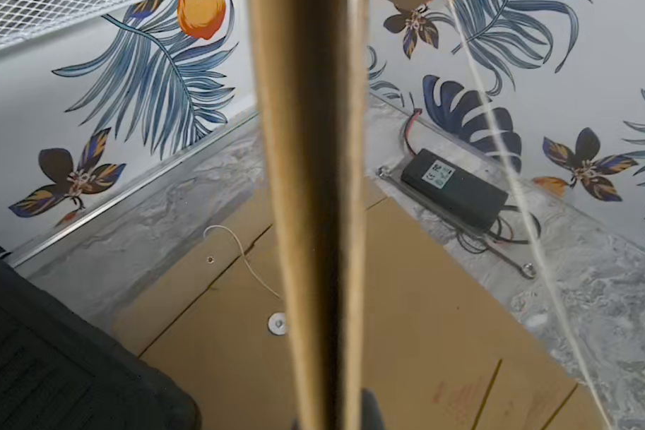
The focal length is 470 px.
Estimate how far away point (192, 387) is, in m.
0.451
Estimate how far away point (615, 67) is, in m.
0.645
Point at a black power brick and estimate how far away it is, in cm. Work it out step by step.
Position in the image: (468, 197)
Opposite edges: (405, 166), (498, 215)
Apparent size = √((498 - 405)² + (215 - 166)²) = 105 px
Real size ≈ 14.2 cm
Depth = focal length · real size / apparent size = 470 · 14.2 / 105 = 63.6 cm
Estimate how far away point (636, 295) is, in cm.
61.6
